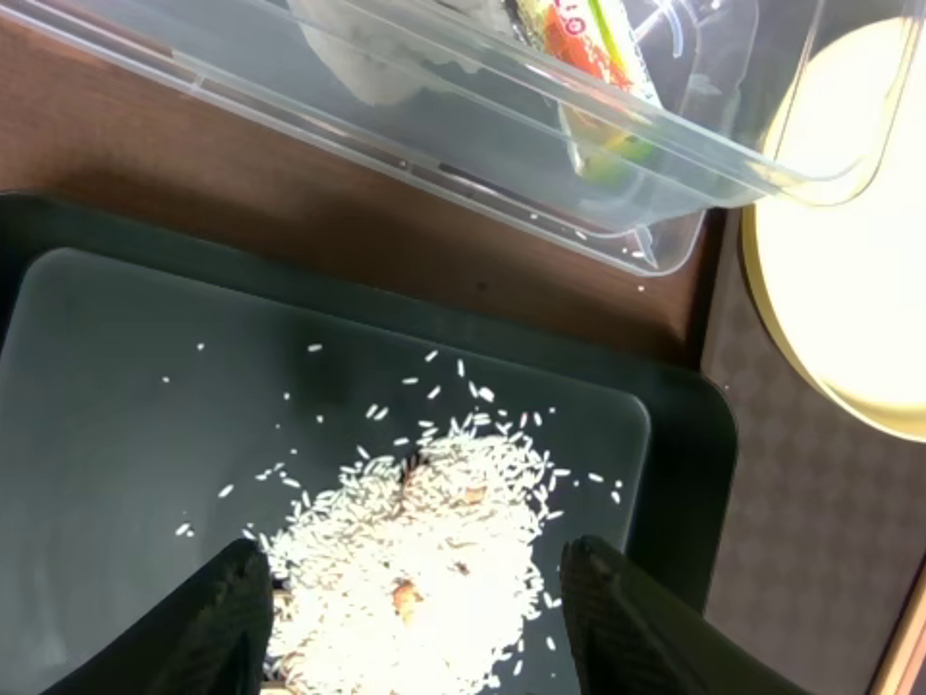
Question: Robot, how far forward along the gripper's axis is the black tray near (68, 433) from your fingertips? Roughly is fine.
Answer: approximately 4 inches

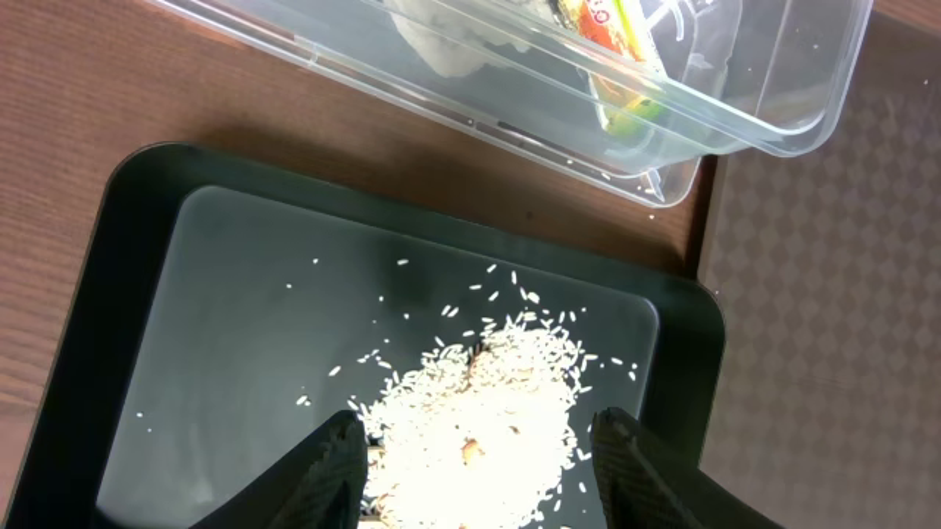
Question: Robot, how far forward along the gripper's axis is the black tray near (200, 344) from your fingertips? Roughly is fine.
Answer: approximately 4 inches

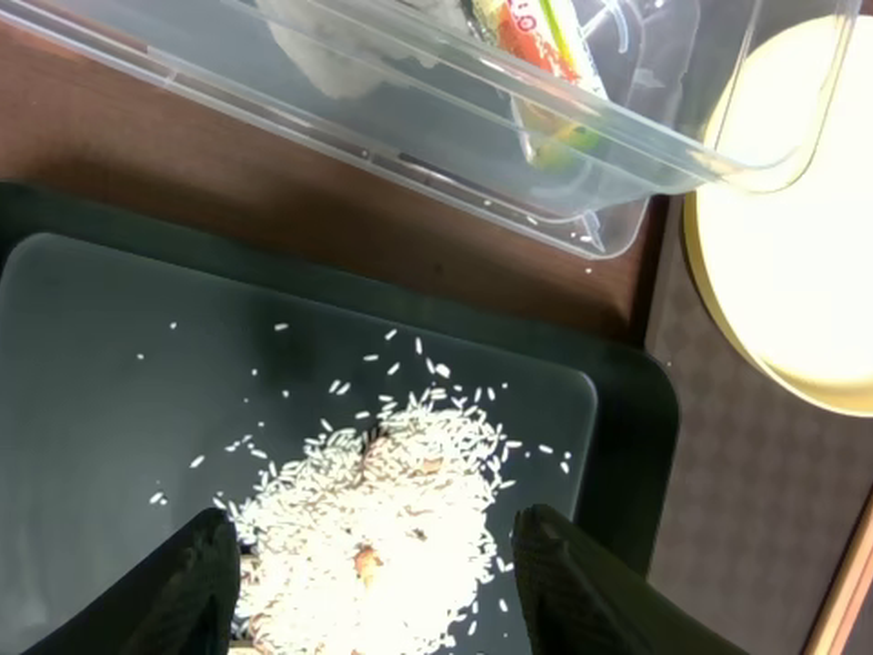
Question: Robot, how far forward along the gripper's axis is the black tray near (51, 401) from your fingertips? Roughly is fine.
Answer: approximately 4 inches

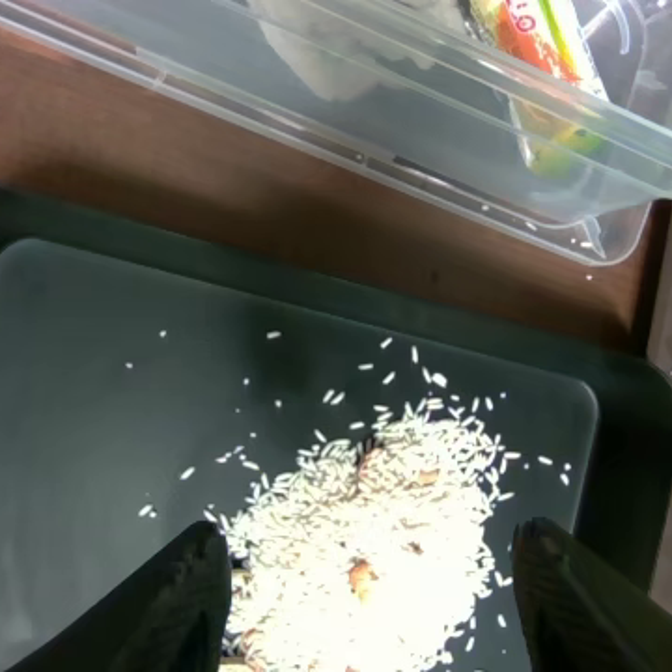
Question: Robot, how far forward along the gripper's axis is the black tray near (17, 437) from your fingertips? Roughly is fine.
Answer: approximately 4 inches

